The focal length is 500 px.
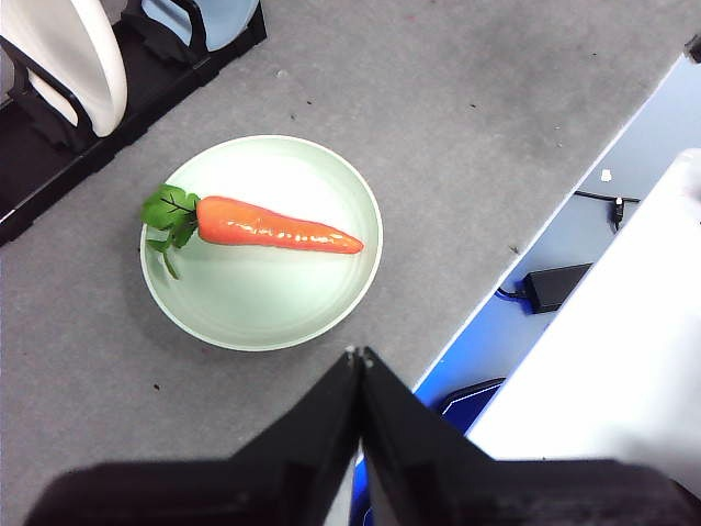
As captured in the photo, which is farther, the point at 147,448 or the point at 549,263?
the point at 549,263

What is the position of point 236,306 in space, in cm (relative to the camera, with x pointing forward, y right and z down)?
(42.0, -9.6, 3.7)

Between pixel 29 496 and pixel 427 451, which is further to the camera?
pixel 29 496

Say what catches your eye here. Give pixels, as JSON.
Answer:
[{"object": "black power adapter", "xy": [554, 286]}]

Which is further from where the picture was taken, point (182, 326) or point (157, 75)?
point (157, 75)

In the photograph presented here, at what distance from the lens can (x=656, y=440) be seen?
1.196ft

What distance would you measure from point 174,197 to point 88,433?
19.3cm

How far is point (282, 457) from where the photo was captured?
0.258 feet

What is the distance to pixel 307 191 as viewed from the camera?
453 mm

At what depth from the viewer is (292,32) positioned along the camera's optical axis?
1.777 ft

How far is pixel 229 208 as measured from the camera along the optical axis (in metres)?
0.42

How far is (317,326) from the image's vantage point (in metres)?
0.40

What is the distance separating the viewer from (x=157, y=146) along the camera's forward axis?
1.592ft

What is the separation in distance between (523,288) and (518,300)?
57 mm

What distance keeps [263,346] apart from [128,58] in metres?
0.34

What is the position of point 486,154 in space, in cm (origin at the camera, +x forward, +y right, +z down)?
(48.1, 13.2, -10.5)

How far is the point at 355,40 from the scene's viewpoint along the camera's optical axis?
1.766 ft

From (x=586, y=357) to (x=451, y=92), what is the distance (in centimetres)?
28.8
